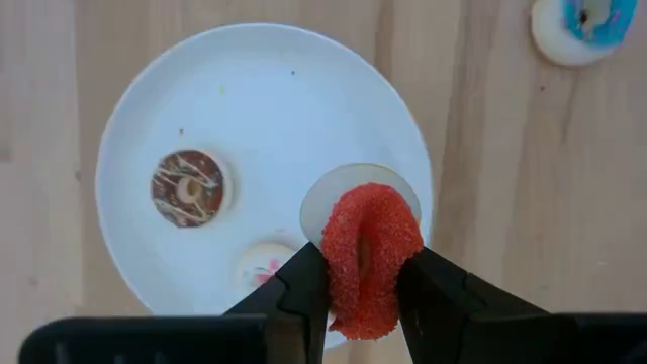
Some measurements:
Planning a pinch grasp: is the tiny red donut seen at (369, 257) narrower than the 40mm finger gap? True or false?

True.

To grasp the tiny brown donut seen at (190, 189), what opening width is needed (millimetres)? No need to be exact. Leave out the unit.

43

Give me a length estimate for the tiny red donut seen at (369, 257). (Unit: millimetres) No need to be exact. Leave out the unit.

46

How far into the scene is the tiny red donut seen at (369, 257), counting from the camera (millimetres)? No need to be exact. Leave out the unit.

93

